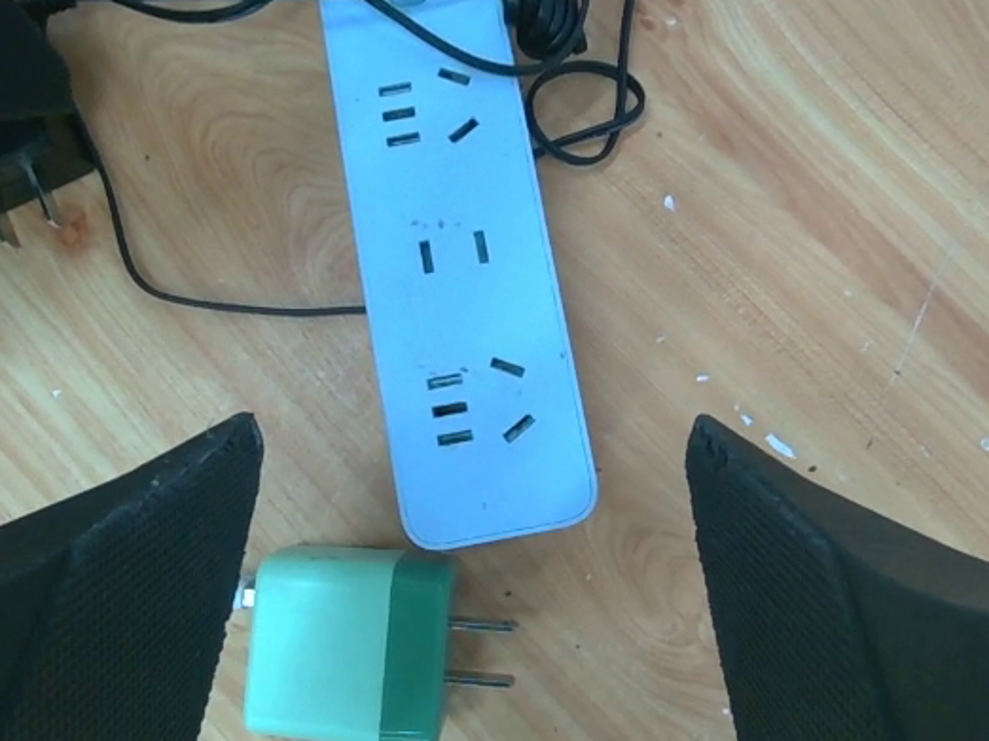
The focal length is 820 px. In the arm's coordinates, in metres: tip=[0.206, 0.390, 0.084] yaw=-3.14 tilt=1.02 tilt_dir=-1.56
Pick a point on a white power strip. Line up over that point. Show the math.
White power strip: pixel (491, 457)
Where the gripper would land: (479, 442)
Gap right in the picture ≈ 0.003 m
Gap up in the picture ≈ -0.004 m
Picture right, in the arm's axes = (cos(yaw), sin(yaw)) = (cos(-3.14), sin(-3.14)) = (-1.000, -0.002)
Picture up, in the arm's axes = (-sin(yaw), cos(yaw)) = (0.002, -1.000)
Move = gap right × picture right + gap up × picture up = 0.003 × (-1.000, -0.002) + (-0.004) × (0.002, -1.000) = (-0.003, 0.004) m
New position = tip + move = (0.206, 0.390) + (-0.003, 0.004) = (0.203, 0.394) m
Distance to move = √((-0.003)² + 0.004²) = 0.005 m
Lined up already (within 0.02 m)? 0.005 < 0.02, so yes
